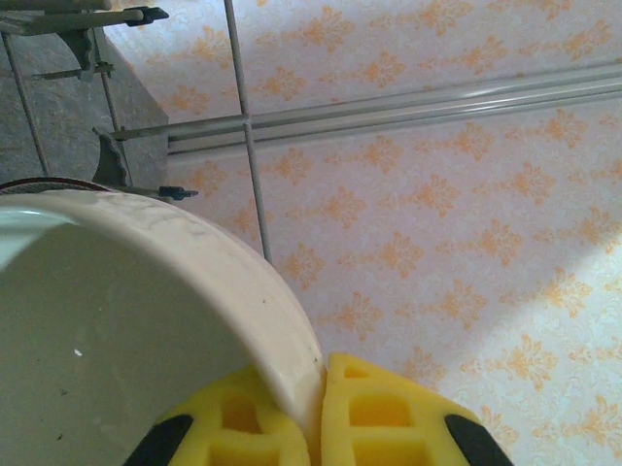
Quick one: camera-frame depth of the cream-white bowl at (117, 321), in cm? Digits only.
11.5
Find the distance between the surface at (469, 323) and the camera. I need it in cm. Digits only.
44.5
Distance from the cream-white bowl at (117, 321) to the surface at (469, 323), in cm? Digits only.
41.8
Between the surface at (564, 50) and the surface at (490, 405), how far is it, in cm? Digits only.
43.3
